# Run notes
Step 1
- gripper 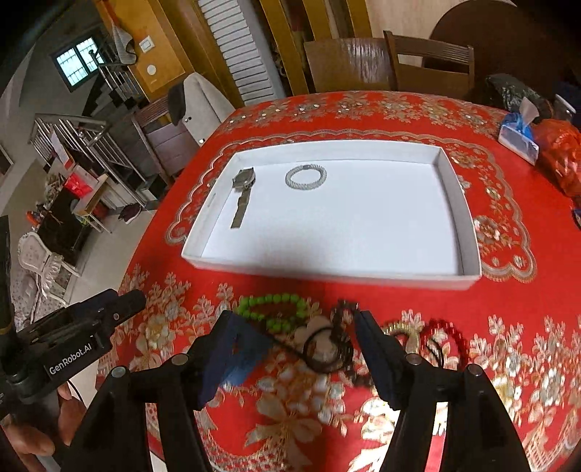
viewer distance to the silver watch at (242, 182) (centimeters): 32
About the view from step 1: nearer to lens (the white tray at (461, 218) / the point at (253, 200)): white tray at (461, 218)
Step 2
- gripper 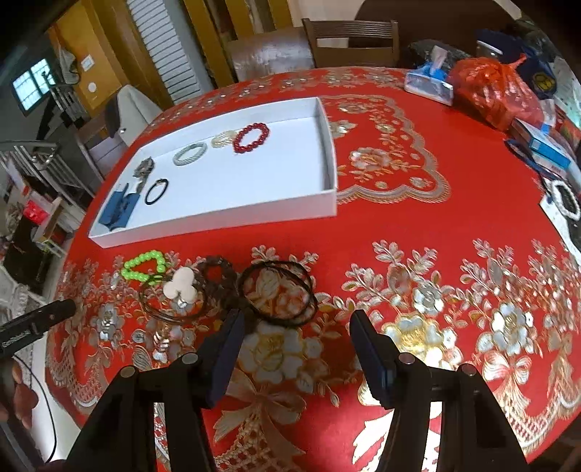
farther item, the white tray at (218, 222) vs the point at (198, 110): point at (198, 110)
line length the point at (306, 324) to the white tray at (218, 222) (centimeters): 12
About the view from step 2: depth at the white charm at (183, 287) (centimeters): 18
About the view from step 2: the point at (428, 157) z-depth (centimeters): 22
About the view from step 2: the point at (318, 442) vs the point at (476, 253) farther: point at (476, 253)
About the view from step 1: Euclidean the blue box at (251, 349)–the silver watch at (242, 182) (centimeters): 24
